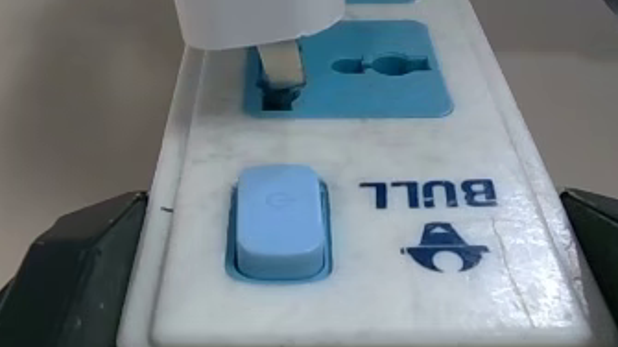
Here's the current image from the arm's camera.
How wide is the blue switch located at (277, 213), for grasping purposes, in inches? 0.5
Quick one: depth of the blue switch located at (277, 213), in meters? 0.091
